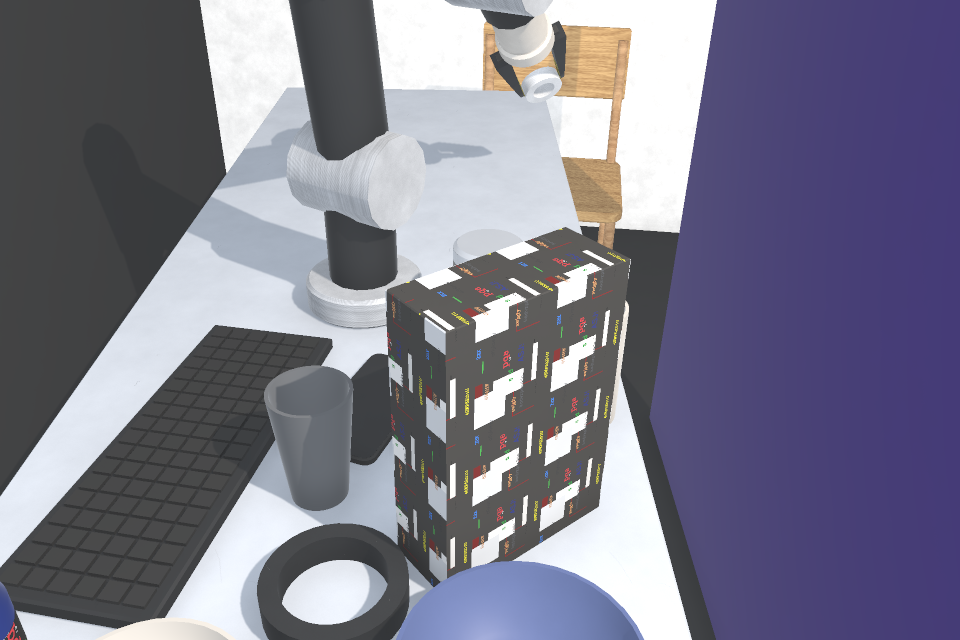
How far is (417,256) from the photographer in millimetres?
1026

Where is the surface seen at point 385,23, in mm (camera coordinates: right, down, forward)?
(-335, -1051, 2862)

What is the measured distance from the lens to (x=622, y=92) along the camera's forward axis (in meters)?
2.358

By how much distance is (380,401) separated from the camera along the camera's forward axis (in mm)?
754

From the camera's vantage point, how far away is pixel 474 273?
0.513 metres

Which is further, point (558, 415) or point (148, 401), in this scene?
point (148, 401)

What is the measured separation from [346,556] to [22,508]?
26.8cm

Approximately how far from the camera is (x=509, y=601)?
0.543m

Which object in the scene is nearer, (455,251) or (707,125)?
(455,251)

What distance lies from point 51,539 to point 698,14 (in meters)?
2.647

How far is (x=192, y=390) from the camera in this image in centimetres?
74.9

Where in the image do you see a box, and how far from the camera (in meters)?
(502, 398), 0.511 meters

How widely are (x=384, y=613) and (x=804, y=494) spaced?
2.701ft

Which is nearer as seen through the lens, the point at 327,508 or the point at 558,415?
the point at 558,415

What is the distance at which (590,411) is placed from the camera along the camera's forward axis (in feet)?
1.915

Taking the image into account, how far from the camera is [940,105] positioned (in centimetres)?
83.6

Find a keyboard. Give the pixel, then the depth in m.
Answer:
(159, 486), 0.640 m

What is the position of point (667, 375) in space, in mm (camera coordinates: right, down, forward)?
(454, 134, 1956)

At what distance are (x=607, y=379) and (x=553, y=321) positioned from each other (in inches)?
3.64
